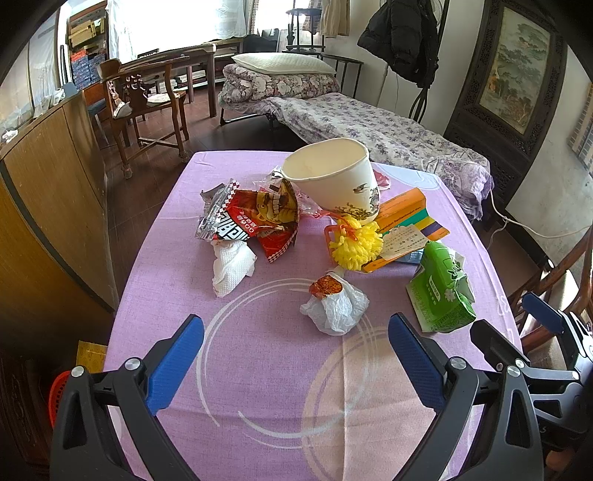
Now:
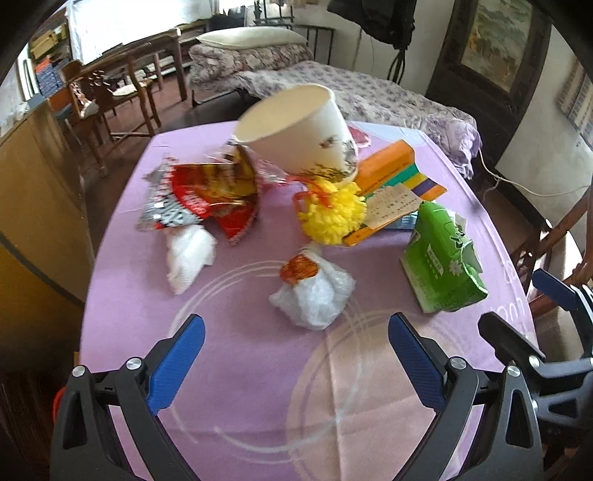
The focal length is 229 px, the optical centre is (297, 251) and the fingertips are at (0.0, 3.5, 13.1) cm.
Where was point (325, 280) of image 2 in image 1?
[346, 297]
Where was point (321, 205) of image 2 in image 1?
[348, 237]
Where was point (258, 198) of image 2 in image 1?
[296, 226]
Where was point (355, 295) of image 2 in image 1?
[367, 313]
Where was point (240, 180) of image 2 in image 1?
[283, 209]
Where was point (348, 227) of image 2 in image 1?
[368, 257]
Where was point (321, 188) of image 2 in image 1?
[349, 224]
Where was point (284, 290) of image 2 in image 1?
[313, 302]
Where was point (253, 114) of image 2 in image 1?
[299, 156]
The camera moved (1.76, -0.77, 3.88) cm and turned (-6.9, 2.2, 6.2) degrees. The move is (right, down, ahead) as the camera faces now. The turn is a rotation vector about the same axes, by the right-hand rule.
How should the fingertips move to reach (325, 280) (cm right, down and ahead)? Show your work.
In image 1: (346, 297)
Lens distortion: small
Corrected for the turn = (346, 297) rotated by (6.9, -2.2, -6.2) degrees = (339, 264)
Parallax in y = 264 - 280 = -16 px
Pixels from centre = 264 - 251 = 13 px
Depth = (focal length × move down - pixels from centre × move ahead) / parallax = (229 × (-0.77) - 13 × 3.88) / (-16) = (-176.33 - 50.44) / (-16) = -226.77 / (-16) = 14.2 cm
Right of the camera = (x - centre x) × depth / focal length = (325 - 297) × 14.2 / 229 = 1.7 cm
Down from the camera = (y - centre y) × depth / focal length = (280 - 251) × 14.2 / 229 = 1.8 cm
From the fingertips = (right, down, depth) - fingertips = (1.7, 1.8, 14.2) - (0.0, 3.5, 13.1) = (1.7, -1.7, 1.1) cm
Between the fingers? maybe
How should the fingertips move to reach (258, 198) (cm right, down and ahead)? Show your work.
In image 1: (296, 226)
Lens distortion: small
Corrected for the turn = (296, 226) rotated by (6.9, -2.2, -6.2) degrees = (283, 198)
Parallax in x = 283 - 258 = 25 px
Pixels from centre = 283 - 297 = -14 px
Depth = (focal length × move right - pixels from centre × move ahead) / parallax = (229 × 1.76 - (-14) × 3.88) / 25 = (403.04 - (-54.32)) / 25 = 457.36 / 25 = 18.3 cm
Right of the camera ≈ -3.2 cm
Down from the camera ≈ -4.4 cm
From the fingertips = (right, down, depth) - fingertips = (-3.2, -4.4, 18.3) - (0.0, 3.5, 13.1) = (-3.2, -7.9, 5.2) cm
Between the fingers? no
